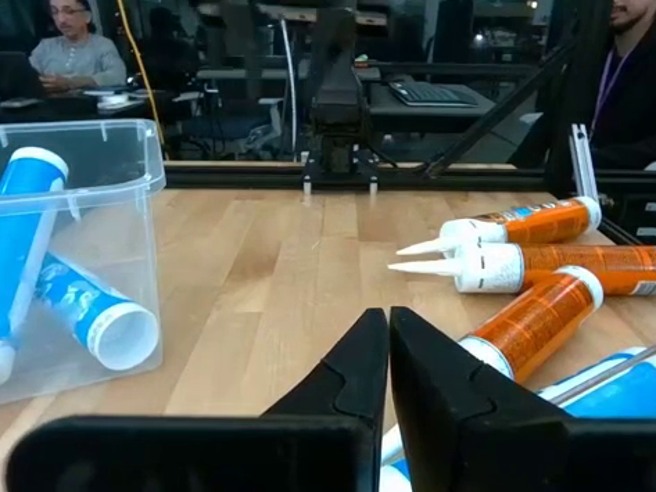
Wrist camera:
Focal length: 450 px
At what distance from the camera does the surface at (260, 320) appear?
Depth: 16.1 inches.
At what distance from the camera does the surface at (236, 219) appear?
Depth: 24.5 inches.
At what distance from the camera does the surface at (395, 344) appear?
Depth: 3.5 inches.
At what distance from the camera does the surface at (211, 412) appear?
Depth: 12.2 inches.
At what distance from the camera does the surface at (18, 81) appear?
Depth: 72.3 inches.
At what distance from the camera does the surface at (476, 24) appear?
Depth: 104.5 inches.
